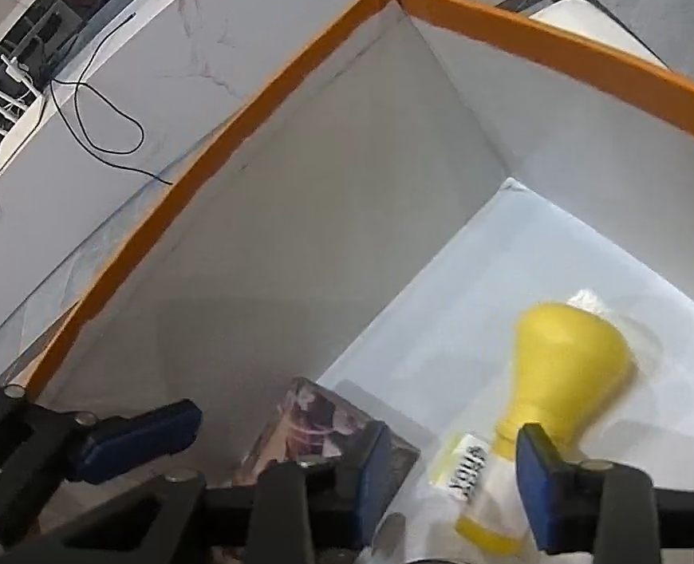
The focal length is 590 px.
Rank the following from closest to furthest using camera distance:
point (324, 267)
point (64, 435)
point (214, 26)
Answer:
point (64, 435) → point (324, 267) → point (214, 26)

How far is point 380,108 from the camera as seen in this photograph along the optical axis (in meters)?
0.202

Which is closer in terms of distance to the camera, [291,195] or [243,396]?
[291,195]

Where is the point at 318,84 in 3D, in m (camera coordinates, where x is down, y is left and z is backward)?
(-0.063, 0.011, -0.186)

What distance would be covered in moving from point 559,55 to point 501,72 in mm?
37

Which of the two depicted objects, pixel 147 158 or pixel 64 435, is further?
pixel 147 158

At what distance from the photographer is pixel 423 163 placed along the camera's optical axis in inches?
8.83

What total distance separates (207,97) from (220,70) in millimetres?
72

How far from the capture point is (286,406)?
25.2 cm

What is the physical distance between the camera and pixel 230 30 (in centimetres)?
113.2

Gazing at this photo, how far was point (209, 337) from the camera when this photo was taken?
217 millimetres

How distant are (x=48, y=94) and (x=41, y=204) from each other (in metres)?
0.269

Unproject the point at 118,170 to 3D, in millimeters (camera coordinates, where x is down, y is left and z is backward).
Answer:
(-260, 547, -1333)

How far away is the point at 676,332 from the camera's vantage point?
0.188m

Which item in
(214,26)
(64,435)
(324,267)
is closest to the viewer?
(64,435)

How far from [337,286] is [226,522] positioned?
156 millimetres

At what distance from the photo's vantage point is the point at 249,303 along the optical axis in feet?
0.719

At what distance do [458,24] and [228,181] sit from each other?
0.282ft

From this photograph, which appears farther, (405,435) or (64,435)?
(405,435)

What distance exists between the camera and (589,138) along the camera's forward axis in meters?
0.160

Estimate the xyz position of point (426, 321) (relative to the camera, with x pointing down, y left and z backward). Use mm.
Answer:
(17, -33, -248)

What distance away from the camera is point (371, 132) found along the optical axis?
20.6 centimetres

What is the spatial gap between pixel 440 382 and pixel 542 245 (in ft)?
0.226
